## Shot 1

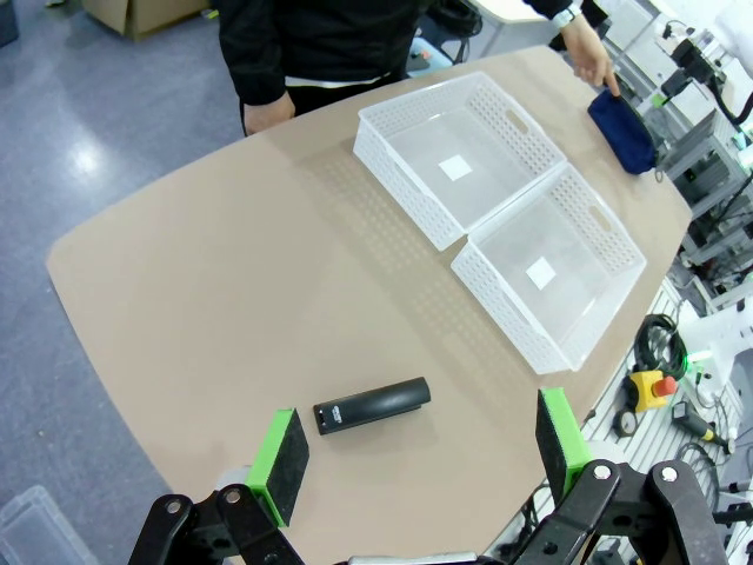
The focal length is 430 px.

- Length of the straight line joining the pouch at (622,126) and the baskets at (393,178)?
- 0.644 m
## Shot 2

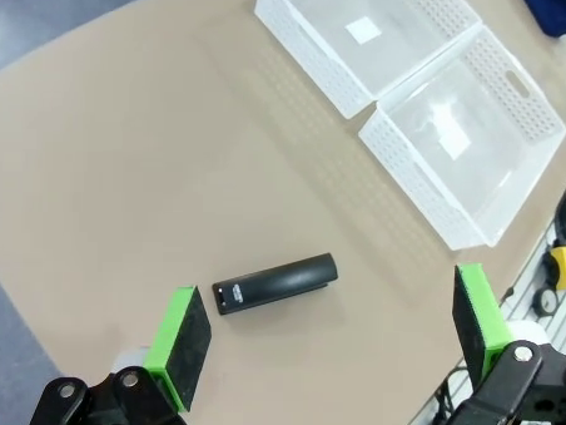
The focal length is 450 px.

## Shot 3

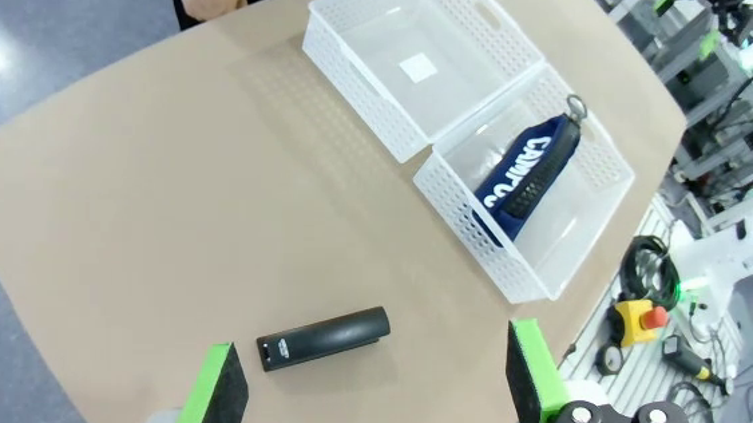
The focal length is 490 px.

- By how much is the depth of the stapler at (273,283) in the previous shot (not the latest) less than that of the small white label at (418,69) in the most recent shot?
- 0.222 m
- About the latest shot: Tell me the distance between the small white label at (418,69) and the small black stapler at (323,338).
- 0.395 m
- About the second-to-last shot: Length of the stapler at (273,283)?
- 0.121 m
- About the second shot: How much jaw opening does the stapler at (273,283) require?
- 0.030 m
